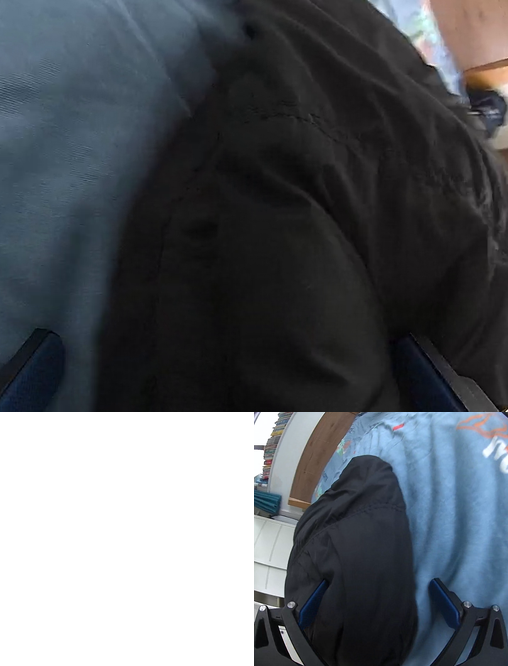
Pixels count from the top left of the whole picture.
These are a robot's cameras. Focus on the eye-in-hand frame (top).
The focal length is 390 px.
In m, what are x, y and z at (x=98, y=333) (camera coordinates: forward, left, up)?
(0.094, 0.042, -0.035)

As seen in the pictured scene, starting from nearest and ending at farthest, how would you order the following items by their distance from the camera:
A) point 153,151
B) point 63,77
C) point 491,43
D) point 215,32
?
point 63,77 < point 153,151 < point 215,32 < point 491,43

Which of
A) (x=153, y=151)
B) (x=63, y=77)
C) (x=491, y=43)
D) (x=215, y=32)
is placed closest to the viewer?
(x=63, y=77)

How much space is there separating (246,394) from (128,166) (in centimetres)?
7.4

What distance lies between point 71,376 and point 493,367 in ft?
0.390

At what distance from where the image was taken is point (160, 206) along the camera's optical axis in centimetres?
11.2

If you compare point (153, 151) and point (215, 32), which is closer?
point (153, 151)

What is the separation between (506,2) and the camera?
3.791ft

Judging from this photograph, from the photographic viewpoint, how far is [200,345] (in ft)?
0.290

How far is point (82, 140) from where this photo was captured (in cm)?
10.2

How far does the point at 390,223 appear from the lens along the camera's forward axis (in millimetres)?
109

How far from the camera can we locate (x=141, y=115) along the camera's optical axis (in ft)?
0.397

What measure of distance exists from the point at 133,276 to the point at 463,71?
5.753ft

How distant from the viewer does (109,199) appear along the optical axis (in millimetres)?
106

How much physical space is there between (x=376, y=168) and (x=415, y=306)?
0.142ft

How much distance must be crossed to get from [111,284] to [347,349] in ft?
0.213

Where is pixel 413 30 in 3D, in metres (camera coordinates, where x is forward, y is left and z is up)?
(0.960, -0.463, 0.503)

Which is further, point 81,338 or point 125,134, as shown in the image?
point 125,134

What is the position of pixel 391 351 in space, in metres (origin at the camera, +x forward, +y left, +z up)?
(0.099, -0.039, -0.041)

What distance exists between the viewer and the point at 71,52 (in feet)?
0.332

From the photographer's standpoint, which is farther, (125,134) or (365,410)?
(125,134)

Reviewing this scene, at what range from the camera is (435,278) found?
0.347 ft

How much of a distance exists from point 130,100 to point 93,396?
0.298ft
